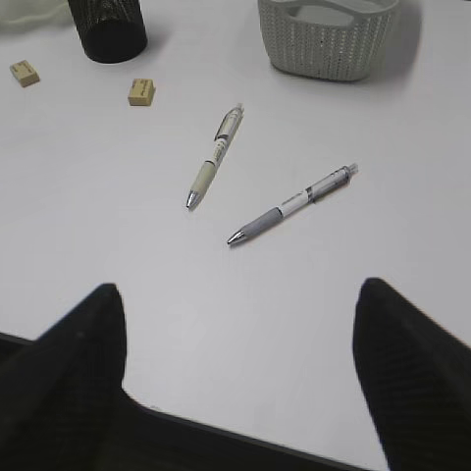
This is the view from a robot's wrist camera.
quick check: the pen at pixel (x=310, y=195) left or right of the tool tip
right

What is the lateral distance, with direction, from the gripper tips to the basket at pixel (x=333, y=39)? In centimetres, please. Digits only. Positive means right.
9.8

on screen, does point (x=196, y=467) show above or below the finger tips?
below

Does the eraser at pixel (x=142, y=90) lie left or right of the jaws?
left

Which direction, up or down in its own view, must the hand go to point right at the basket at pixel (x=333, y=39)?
up

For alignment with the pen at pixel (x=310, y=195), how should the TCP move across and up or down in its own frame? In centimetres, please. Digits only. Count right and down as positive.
[6.6, 8.4]

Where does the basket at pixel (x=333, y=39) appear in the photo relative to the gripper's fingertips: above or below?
above

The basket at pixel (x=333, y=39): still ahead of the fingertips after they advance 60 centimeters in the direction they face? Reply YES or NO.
NO

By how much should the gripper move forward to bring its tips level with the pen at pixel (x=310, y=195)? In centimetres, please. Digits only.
28.9

